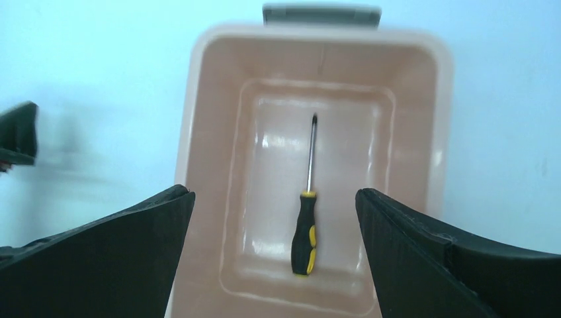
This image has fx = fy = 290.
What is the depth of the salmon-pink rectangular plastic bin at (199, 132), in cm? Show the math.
Real size ≈ 22.3 cm
Edges: (177, 164), (444, 183)
Apparent size = sqrt((444 - 177)^2 + (183 - 164)^2) = 268 px
Depth = focal length * real size / apparent size = 290 * 22.3 / 268 = 24.1 cm
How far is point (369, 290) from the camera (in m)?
0.346
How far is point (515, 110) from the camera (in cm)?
34.8
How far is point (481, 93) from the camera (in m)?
0.356
